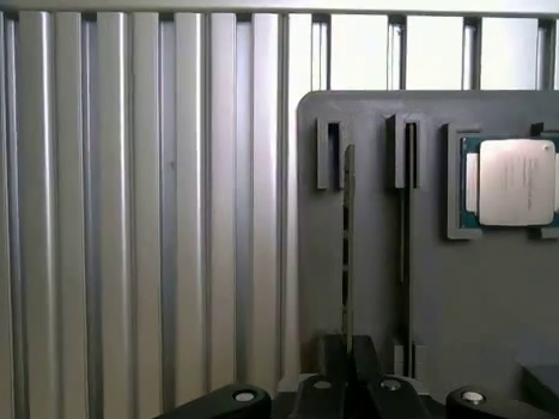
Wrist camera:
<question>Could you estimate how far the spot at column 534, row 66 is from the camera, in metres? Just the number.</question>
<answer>0.239</answer>
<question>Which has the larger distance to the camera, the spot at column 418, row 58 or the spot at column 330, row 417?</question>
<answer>spot at column 418, row 58</answer>
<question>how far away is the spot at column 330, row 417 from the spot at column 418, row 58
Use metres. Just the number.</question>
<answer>0.202</answer>
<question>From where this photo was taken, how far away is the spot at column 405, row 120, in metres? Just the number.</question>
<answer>0.212</answer>
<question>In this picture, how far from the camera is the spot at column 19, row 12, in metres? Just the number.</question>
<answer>0.250</answer>
